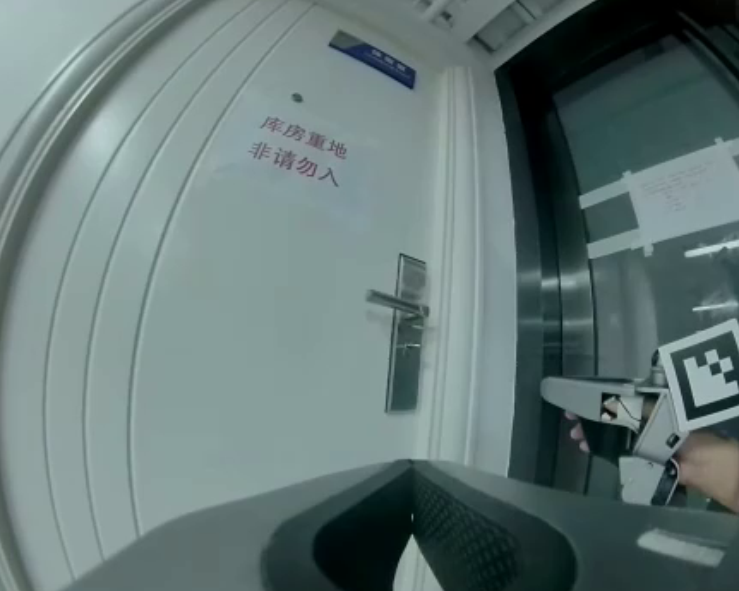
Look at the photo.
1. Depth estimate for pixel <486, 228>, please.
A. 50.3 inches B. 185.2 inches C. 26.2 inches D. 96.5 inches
C
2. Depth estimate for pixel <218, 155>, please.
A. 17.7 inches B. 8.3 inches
A
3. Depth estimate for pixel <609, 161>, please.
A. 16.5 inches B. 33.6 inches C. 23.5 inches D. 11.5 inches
C
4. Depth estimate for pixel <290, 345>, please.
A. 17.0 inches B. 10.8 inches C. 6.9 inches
A
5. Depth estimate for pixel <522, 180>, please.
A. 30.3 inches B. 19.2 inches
A
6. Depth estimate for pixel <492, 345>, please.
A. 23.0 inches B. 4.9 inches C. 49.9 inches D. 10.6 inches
A
